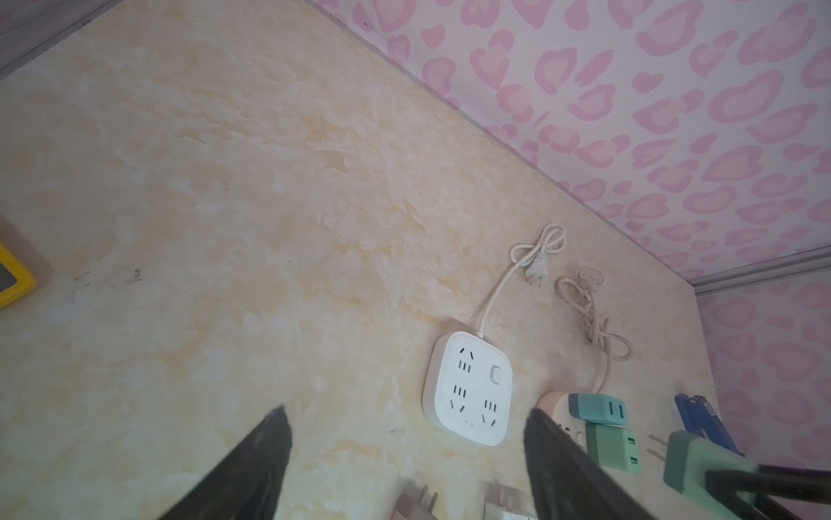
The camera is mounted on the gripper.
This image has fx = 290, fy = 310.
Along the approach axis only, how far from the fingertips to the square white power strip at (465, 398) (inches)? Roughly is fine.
6 in
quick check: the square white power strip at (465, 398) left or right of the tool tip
right
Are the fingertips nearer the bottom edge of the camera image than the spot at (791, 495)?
no
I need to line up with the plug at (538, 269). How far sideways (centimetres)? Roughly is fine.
right by 21 cm
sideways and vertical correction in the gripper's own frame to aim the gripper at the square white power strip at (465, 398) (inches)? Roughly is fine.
right by 3 in, then down by 7 in
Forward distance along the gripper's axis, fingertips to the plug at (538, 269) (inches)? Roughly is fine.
13 in
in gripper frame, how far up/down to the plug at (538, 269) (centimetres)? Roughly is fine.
down by 12 cm
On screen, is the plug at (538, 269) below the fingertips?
no
